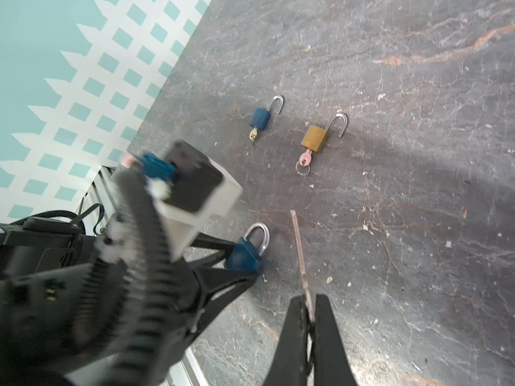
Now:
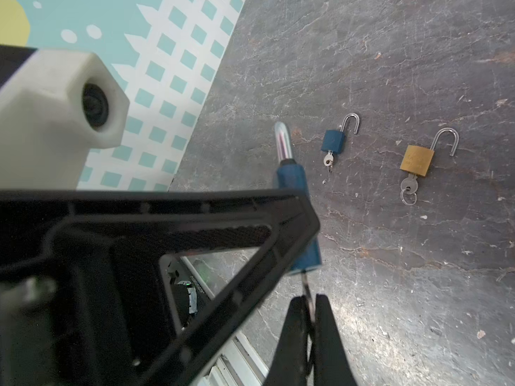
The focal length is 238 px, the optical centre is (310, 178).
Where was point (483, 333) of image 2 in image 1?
[331, 278]
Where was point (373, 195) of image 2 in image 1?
[280, 167]
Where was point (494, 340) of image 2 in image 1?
[337, 284]
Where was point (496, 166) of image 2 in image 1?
[367, 147]
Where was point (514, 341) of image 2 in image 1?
[349, 284]
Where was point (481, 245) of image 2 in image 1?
[344, 209]
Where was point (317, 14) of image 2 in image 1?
[272, 6]
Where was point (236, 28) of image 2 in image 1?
[207, 10]
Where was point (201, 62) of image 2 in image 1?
[173, 38]
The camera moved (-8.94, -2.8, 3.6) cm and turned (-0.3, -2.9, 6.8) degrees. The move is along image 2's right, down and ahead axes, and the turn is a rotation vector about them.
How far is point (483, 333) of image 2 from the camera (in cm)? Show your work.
In image 1: (331, 278)
Lens distortion: small, but non-square pixels can throw off triangulation
Depth by eye: about 17.6 cm
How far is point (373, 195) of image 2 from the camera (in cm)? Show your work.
In image 1: (280, 167)
Lens distortion: small
Corrected for the turn = (280, 167) rotated by (0.3, 2.9, -6.8) degrees = (291, 169)
Parallax in x = 291 - 373 = -82 px
Pixels from centre = 291 - 310 = -19 px
Depth = (focal length * move right - pixels from centre * move ahead) / parallax = (238 * (-8.94) - (-19) * 3.6) / (-82) = (-2127.72 - (-68.4)) / (-82) = -2059.32 / (-82) = 25.1 cm
